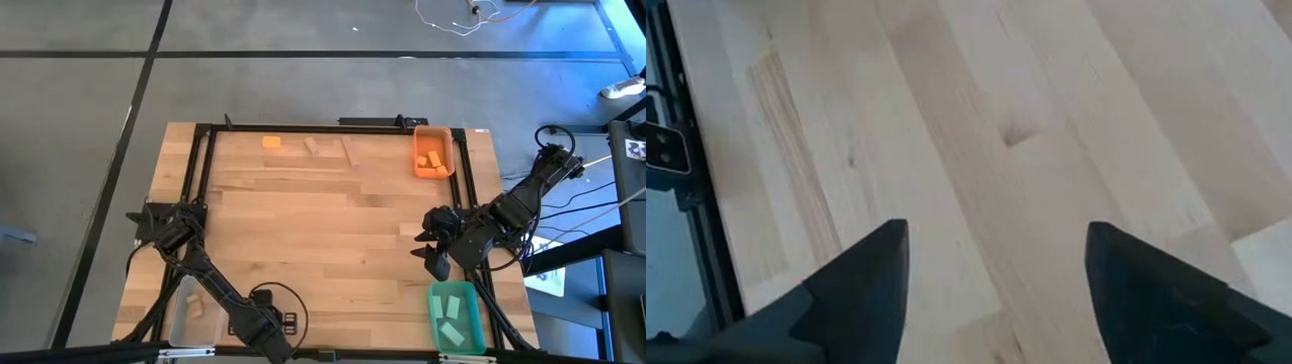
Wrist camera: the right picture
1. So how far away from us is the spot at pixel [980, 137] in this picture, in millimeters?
Somewhere near 362mm.
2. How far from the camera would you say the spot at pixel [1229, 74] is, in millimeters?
About 326mm.
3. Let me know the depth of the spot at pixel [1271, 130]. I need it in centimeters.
Estimated at 31.3cm.
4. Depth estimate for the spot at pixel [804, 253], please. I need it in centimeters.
Roughly 38.2cm from the viewpoint.
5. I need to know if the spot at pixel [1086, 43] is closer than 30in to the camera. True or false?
true
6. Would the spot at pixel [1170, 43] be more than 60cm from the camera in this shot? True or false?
false
